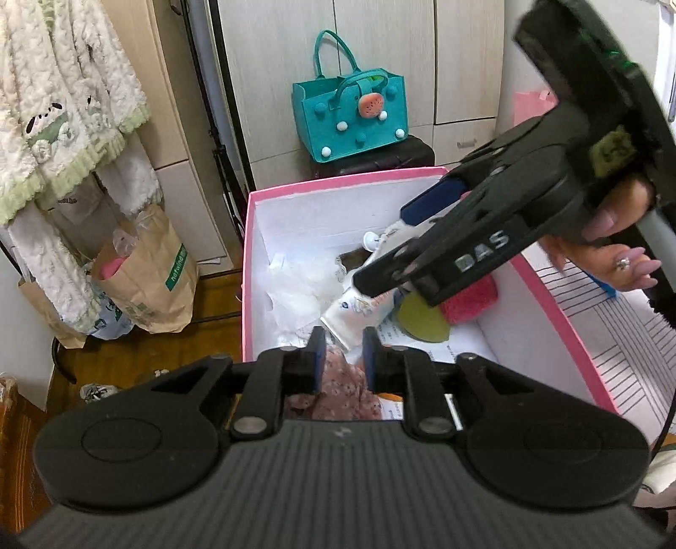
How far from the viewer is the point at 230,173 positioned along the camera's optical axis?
1.112 metres

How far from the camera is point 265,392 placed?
2.89 inches

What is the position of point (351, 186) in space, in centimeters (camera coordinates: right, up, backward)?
(1.1, 7.4, -30.7)

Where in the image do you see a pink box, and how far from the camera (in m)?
(338,180), 0.302 m

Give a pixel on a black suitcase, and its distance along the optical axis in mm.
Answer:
(380, 158), 844 mm

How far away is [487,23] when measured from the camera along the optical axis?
2.714 ft

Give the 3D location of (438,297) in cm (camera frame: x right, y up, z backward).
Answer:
(4.0, -1.5, -12.5)

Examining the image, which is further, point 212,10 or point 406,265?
point 212,10

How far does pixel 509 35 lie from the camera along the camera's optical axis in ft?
2.841

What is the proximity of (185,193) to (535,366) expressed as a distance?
1128 mm

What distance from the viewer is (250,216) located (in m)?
0.274

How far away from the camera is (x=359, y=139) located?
2.696 feet

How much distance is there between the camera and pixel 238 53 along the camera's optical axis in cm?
69.2

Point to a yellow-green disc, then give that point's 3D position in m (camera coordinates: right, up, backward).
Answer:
[421, 321], at (0.073, -0.055, -0.276)

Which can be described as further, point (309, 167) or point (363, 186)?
point (309, 167)

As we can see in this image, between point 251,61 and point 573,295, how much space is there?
896 millimetres

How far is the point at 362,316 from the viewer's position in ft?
0.849

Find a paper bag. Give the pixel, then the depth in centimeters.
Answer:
[148, 275], 78.5 centimeters

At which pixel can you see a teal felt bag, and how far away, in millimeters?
(351,123), 776 millimeters

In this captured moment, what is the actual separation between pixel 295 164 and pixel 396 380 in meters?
0.969

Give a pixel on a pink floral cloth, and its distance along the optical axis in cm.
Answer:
[342, 393], 18.6 cm

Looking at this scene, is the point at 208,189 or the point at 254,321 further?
the point at 208,189

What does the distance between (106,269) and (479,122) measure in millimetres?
1466
